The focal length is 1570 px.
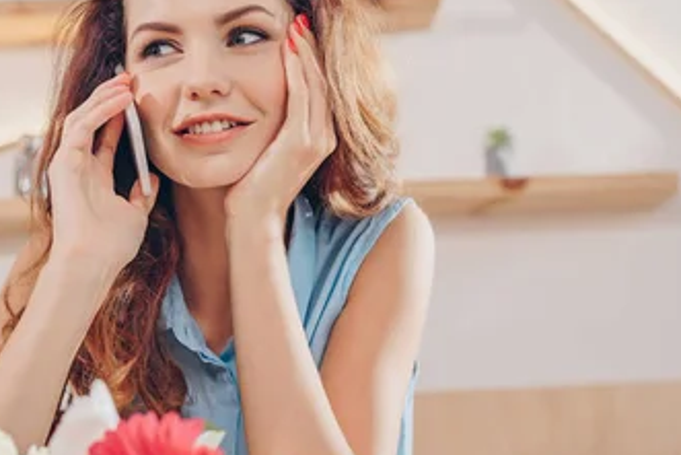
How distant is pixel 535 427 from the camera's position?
10.1ft

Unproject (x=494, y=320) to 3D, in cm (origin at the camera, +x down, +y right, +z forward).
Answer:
(20, 34, 351)

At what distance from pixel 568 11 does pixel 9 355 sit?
2410 mm

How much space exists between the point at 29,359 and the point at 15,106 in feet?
6.99

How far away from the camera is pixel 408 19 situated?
3.50 meters

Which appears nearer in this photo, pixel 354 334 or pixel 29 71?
pixel 354 334

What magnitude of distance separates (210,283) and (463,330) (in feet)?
5.78

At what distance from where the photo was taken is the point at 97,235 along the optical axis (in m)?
1.53

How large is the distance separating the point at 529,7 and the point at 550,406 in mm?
992

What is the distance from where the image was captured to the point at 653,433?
3.14 m

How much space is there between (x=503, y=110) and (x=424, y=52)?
22cm

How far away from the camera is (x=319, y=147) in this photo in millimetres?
1593

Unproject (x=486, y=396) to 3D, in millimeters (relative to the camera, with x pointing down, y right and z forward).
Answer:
(326, 282, 3074)

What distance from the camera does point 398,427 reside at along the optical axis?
153cm

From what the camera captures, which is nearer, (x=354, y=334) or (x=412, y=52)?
(x=354, y=334)

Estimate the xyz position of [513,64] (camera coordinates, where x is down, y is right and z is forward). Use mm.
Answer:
(-368, 390, 3580)

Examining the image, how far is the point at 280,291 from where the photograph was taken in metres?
1.46

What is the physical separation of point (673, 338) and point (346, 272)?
2.00m

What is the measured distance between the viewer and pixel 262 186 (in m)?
1.53

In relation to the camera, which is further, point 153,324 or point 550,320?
point 550,320

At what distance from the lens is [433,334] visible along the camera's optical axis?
3.48 meters
